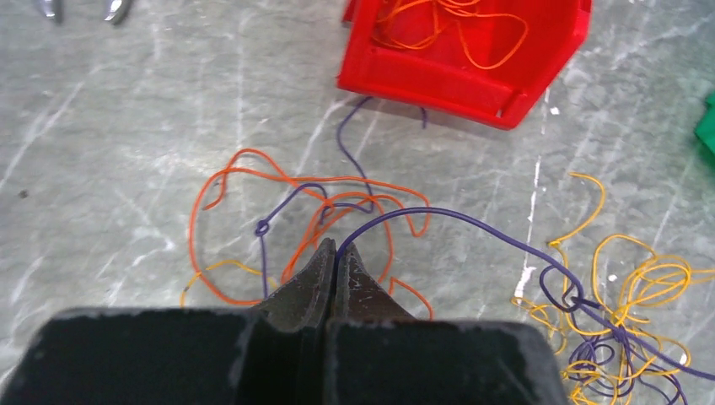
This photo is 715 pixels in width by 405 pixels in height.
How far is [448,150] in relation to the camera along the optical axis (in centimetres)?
25.6

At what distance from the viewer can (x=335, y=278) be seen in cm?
10.4

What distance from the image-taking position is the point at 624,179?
295 mm

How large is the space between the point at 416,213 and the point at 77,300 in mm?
209

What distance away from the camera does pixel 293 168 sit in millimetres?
230

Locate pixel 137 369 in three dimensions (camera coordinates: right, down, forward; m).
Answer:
(-0.019, 0.014, 0.031)

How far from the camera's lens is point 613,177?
0.292 m

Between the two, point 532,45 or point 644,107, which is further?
point 644,107

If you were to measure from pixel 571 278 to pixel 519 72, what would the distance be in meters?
0.166

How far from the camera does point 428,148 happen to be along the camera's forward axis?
0.252m

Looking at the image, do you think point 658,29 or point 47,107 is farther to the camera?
point 658,29

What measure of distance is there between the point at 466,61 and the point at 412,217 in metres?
0.115

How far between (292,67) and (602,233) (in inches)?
10.55

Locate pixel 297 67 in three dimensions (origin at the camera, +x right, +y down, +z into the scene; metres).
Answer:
(-0.038, -0.087, 0.230)

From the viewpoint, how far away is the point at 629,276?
0.971ft

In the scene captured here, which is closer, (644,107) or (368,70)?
(368,70)

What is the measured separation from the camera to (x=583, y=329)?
0.933 ft
